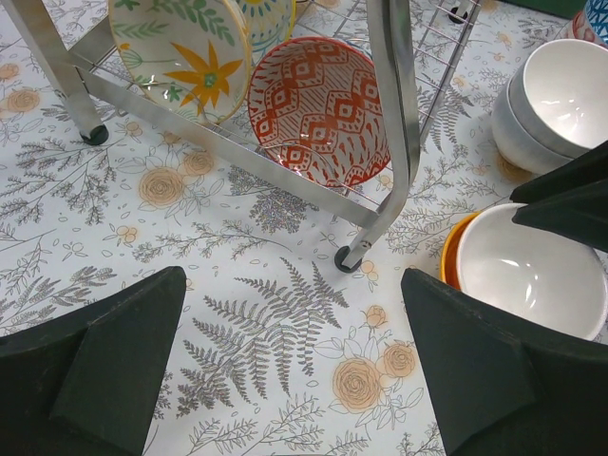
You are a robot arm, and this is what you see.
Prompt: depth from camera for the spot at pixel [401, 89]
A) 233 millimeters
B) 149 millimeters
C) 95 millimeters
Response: B

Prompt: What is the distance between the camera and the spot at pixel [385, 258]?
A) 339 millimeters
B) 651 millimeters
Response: A

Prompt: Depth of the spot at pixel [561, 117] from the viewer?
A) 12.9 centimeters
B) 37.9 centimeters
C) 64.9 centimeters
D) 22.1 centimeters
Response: B

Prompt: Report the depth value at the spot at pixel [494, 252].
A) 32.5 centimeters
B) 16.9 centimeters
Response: A

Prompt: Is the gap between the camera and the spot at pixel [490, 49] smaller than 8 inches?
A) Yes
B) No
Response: B

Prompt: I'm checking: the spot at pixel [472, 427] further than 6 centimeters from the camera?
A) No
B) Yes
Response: B

